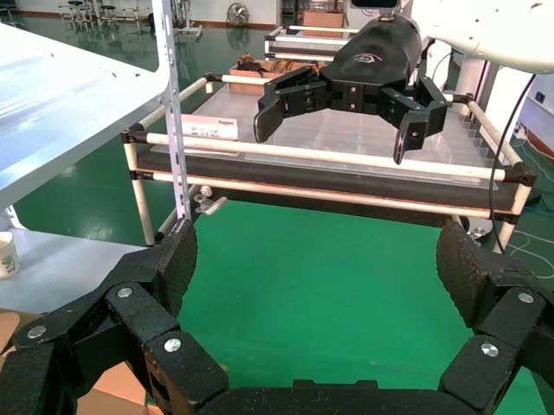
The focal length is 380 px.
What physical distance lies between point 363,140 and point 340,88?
846 millimetres

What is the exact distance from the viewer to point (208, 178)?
105.2 centimetres

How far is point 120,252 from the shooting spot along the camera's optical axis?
91.2 cm

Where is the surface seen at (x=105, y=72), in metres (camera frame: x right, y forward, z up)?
(-0.288, 0.650, 0.228)

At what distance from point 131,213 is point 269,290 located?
1.79 metres

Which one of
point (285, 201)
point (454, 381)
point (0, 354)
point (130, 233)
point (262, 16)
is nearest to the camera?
point (454, 381)

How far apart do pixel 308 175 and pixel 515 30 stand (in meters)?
0.59

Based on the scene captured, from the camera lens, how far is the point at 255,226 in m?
0.81

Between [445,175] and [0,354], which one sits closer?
[0,354]

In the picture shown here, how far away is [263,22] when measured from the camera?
15.815 feet

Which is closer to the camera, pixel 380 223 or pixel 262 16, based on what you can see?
pixel 380 223

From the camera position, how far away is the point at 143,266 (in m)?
0.12

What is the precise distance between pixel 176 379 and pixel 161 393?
1.4 cm

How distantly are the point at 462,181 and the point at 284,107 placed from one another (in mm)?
814

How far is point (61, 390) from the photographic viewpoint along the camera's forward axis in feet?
0.29

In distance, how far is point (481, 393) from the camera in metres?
0.07

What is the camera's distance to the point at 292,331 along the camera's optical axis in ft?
1.91

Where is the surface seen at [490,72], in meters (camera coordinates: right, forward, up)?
(0.965, 1.647, 0.614)

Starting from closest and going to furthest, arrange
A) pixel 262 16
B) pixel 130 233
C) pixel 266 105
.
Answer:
pixel 266 105, pixel 130 233, pixel 262 16

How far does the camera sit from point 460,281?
0.435 ft

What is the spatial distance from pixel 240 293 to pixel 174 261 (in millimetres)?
533

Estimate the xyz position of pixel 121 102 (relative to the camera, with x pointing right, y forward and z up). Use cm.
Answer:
(-23.0, 57.4, 15.6)

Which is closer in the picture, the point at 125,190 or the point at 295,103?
the point at 295,103
